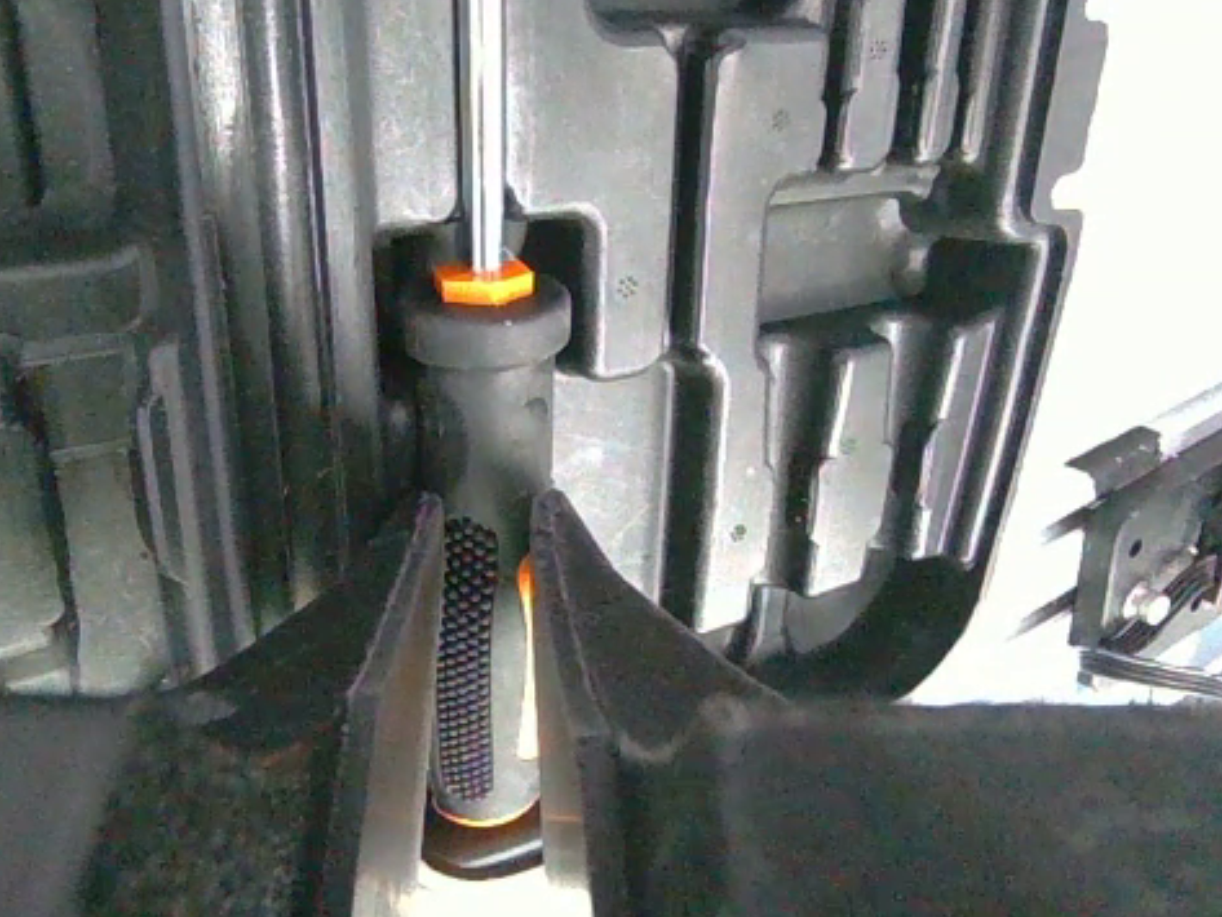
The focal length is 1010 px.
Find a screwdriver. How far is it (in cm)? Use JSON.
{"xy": [489, 324], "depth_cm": 13.1}
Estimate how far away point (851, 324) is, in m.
0.181
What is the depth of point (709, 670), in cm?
8.4
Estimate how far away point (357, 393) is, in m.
0.131
